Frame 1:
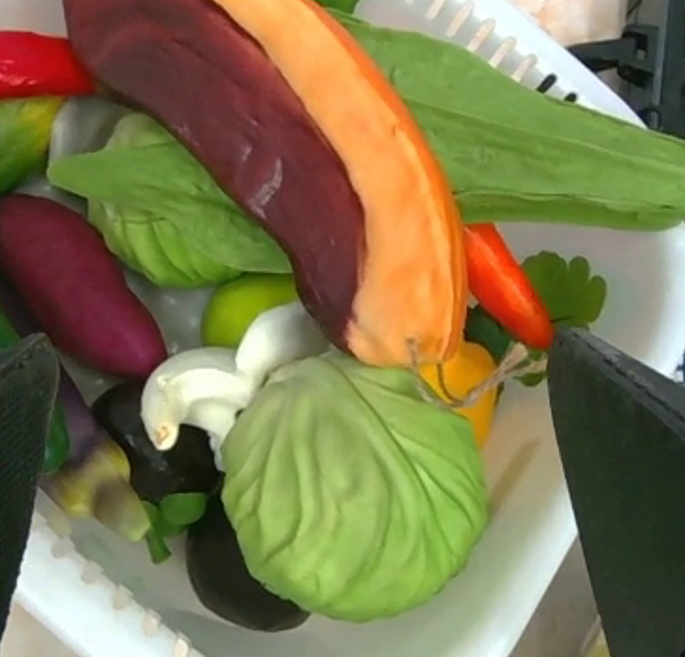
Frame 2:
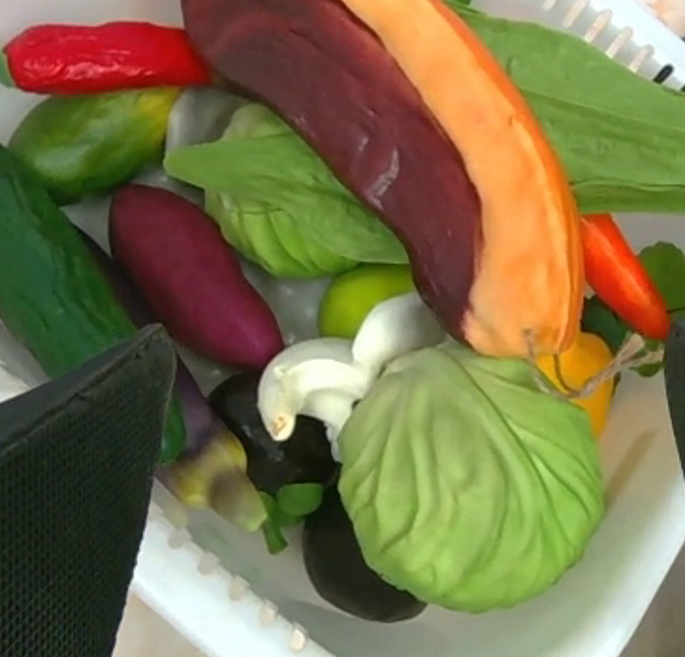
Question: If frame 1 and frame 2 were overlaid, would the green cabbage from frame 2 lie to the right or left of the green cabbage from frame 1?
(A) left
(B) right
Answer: B

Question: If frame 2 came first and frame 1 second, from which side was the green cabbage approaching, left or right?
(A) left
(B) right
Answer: B

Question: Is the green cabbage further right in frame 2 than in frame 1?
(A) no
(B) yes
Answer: B

